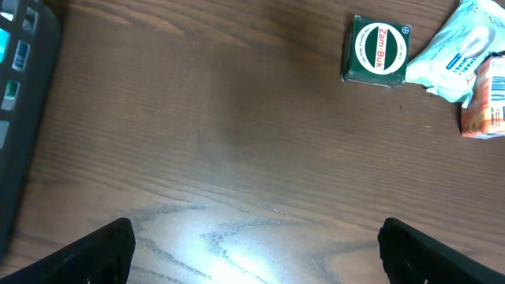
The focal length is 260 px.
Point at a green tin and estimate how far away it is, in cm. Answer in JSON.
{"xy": [375, 47], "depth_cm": 26.5}
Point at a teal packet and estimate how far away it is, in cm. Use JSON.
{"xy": [470, 35], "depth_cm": 26.4}
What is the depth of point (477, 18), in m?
0.27
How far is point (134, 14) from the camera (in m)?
0.29
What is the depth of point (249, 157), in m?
0.28
